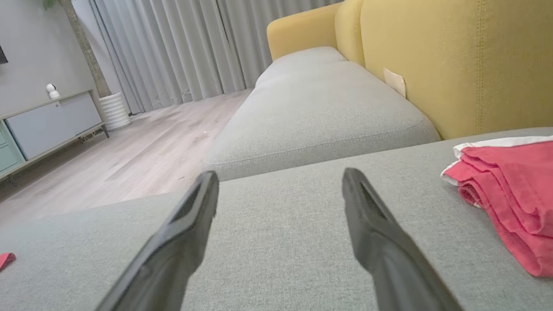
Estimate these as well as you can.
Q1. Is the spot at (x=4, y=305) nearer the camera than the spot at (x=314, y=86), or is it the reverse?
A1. Going with the spot at (x=4, y=305).

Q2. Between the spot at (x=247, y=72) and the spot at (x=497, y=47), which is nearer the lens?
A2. The spot at (x=497, y=47) sits closer.

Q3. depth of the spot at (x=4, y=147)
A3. Approximately 2.02m.

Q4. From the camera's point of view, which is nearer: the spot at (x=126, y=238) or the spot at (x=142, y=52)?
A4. The spot at (x=126, y=238) is closer.

